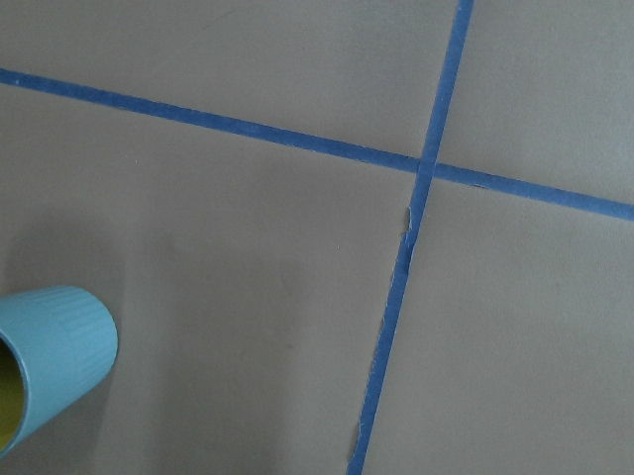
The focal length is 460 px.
Based on this photo, what's the distance between pixel (92, 50) and pixel (513, 388)?
1: 23 inches 2: 9 inches 3: 14 inches 4: 37 inches
3: 14 inches
the depth at pixel (352, 221)?
1: 21 inches 2: 12 inches 3: 62 inches 4: 36 inches
2: 12 inches
At what distance from the camera does pixel (15, 107) appear?
1: 6 inches 2: 12 inches 3: 27 inches 4: 3 inches
2: 12 inches
